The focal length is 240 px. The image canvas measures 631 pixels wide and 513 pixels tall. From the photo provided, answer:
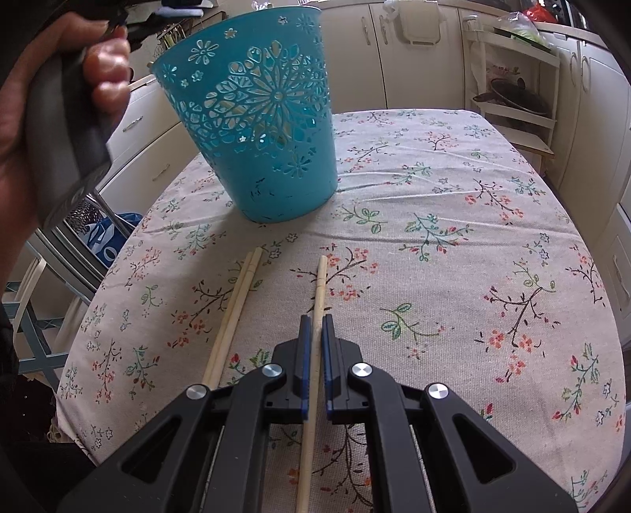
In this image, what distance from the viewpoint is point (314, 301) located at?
145 millimetres

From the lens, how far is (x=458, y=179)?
186 millimetres

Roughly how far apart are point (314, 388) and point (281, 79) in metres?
0.174

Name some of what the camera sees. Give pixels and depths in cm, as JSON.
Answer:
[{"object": "desk", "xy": [453, 236], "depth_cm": 14.9}, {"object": "blue basket", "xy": [256, 118], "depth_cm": 12.7}]

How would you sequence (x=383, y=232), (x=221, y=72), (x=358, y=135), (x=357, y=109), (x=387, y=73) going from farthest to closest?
1. (x=357, y=109)
2. (x=387, y=73)
3. (x=358, y=135)
4. (x=383, y=232)
5. (x=221, y=72)

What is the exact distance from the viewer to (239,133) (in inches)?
5.23

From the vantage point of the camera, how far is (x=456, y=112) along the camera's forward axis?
27.7cm

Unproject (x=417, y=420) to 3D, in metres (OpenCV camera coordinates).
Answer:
(0.033, 0.050, 0.062)

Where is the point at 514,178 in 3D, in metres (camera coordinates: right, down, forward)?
(0.194, -0.084, 0.169)

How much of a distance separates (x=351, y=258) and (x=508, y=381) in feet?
0.405

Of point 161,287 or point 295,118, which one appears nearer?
point 295,118

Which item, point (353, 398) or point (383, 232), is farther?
point (383, 232)

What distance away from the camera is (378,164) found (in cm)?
22.4

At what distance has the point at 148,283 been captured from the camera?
0.189 meters

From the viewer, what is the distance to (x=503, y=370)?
87 millimetres

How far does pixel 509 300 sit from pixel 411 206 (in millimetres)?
102

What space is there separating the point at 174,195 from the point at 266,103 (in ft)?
0.801

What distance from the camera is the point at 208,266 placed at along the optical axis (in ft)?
0.609
